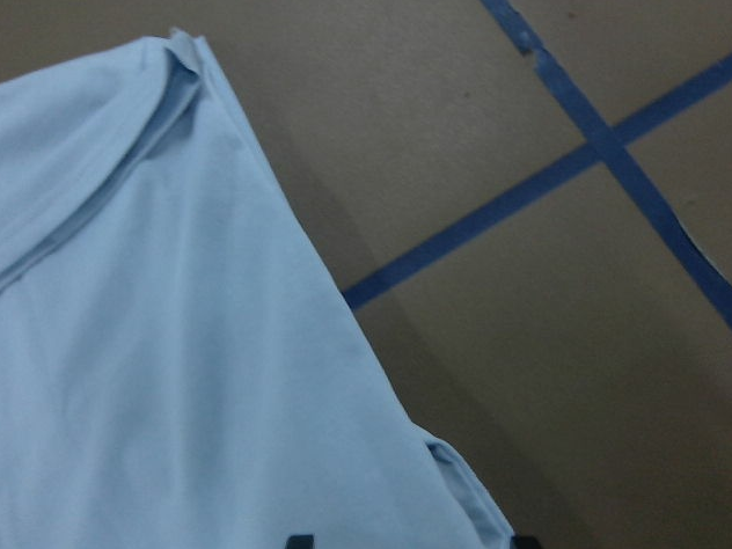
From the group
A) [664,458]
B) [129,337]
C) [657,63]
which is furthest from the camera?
[129,337]

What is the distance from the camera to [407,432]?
0.663 feet

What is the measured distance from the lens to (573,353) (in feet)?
0.67

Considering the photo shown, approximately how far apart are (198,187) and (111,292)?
0.06 meters

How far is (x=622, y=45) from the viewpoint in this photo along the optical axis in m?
0.22

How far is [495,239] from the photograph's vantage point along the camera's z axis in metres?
0.22

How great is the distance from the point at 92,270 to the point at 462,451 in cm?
18.8

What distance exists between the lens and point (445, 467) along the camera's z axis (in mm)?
202

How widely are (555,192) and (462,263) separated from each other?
4.7cm

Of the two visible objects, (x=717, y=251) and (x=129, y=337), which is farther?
(x=129, y=337)

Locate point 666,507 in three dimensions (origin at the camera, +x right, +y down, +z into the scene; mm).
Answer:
(107, 83, 190)

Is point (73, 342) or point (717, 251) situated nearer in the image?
point (717, 251)

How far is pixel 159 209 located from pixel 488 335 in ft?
0.53

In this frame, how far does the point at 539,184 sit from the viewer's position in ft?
0.72

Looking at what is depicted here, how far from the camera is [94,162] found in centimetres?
26.7

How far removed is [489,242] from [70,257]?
198mm

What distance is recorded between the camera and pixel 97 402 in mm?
243

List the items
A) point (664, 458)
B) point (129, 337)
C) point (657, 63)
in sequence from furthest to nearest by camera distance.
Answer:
point (129, 337) > point (657, 63) > point (664, 458)

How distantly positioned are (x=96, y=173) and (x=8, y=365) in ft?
0.34

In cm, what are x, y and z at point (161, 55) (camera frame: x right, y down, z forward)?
(-10.2, -10.9, 26.6)

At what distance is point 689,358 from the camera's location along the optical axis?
0.643ft

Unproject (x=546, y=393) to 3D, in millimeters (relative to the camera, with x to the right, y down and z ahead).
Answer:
(69, 45, 204)

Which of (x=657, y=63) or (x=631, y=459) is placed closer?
(x=631, y=459)
